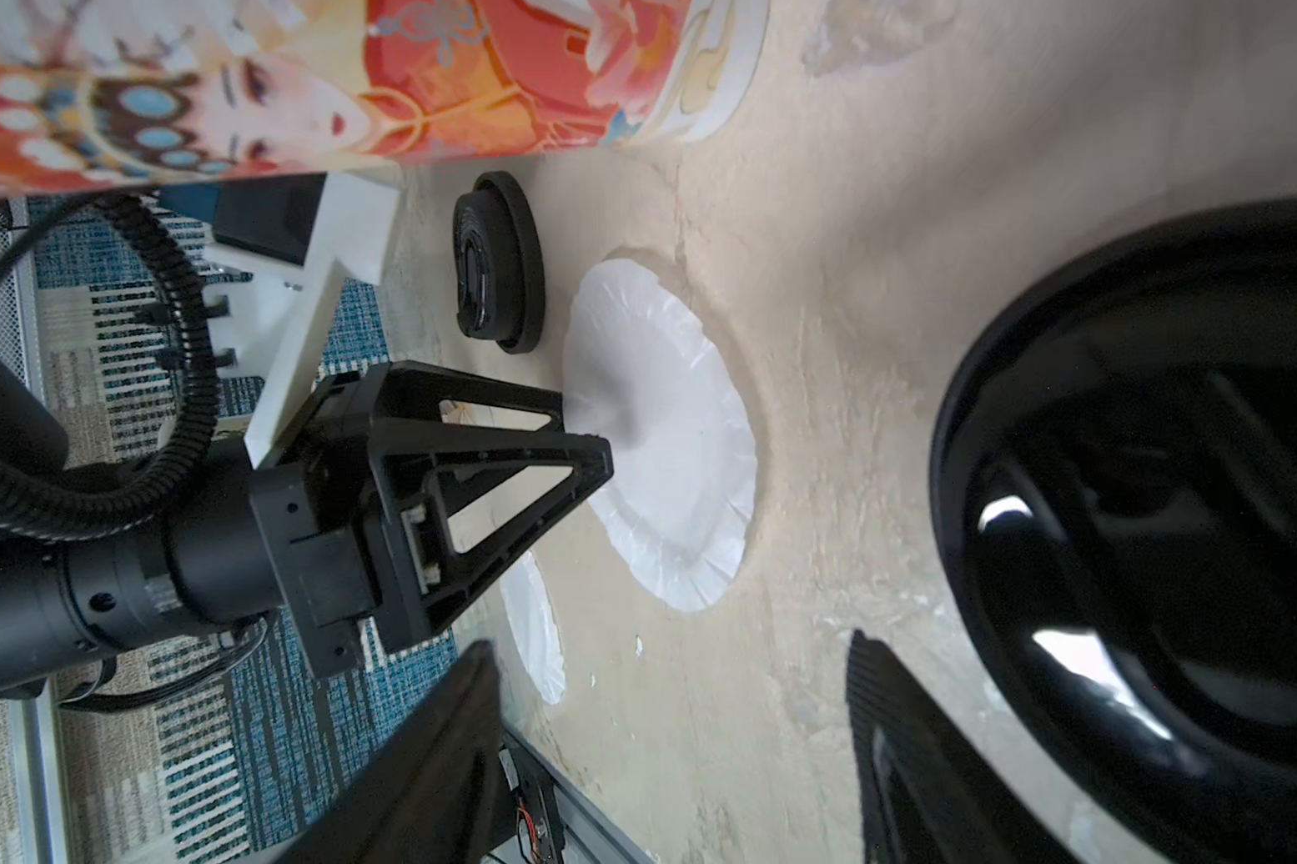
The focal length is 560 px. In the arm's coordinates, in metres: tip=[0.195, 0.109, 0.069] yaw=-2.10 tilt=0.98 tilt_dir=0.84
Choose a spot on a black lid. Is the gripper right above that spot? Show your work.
Black lid: pixel (1211, 444)
Spot straight below the gripper: (898, 552)
Gap right in the picture ≈ 0.048 m
Gap up in the picture ≈ 0.049 m
Picture right, in the arm's axes = (cos(yaw), sin(yaw)) = (cos(-2.10), sin(-2.10)) = (-0.505, -0.863)
Picture up, in the arm's axes = (-sin(yaw), cos(yaw)) = (0.863, -0.505)
Move = gap right * picture right + gap up * picture up = 0.048 * (-0.505, -0.863) + 0.049 * (0.863, -0.505) = (0.018, -0.066) m
New position = tip + move = (0.195, 0.109) + (0.018, -0.066) = (0.213, 0.043) m
Distance to move = sqrt(0.018^2 + (-0.066)^2) = 0.068 m
Lined up (within 0.02 m)? 0.068 >= 0.02, so no
